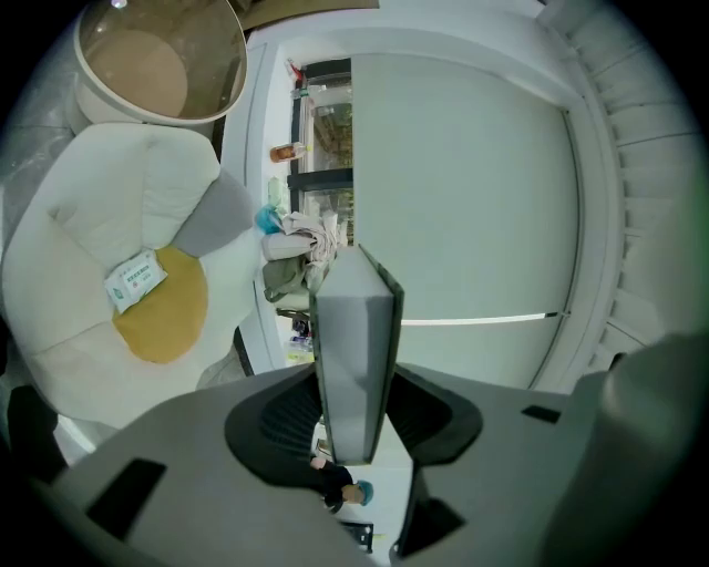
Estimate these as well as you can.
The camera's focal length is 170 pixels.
How much distance separates the camera from the spot at pixel (290,292)?
(a) 38 centimetres (b) 77 centimetres
Answer:
(b)
Of the spot at pixel (277,144) and the spot at pixel (409,368), is the latter farther from the camera?
(a) No (b) Yes
Answer:
(a)
I want to know how far the spot at pixel (286,360) is from the camera.
(a) 50 centimetres (b) 90 centimetres
Answer:
(b)
Distance of the spot at pixel (320,235) from the lens?
(a) 76 centimetres (b) 20 centimetres (c) 146 centimetres (d) 39 centimetres
Answer:
(a)
is the spot at pixel (394,328) nearer to camera compared to the spot at pixel (497,341)
(a) Yes (b) No
Answer:
(a)
How far does the spot at pixel (409,368) sit from the spot at pixel (394,328)?
(a) 2 centimetres (b) 7 centimetres (c) 14 centimetres (d) 4 centimetres
Answer:
(d)
